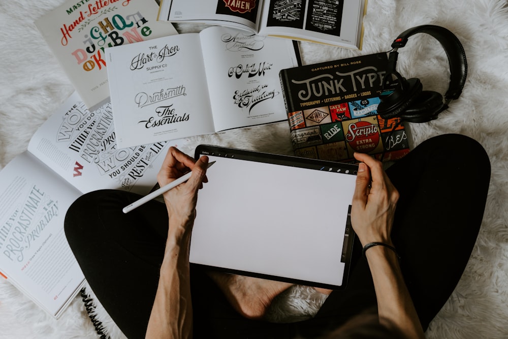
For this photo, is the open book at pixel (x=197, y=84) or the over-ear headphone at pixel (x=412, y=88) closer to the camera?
The over-ear headphone.
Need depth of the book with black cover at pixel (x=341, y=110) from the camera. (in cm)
Approx. 80.3 cm.
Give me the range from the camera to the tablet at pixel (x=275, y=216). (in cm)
Approx. 71.7 cm.
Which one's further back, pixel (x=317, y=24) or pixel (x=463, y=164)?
Pixel (x=317, y=24).
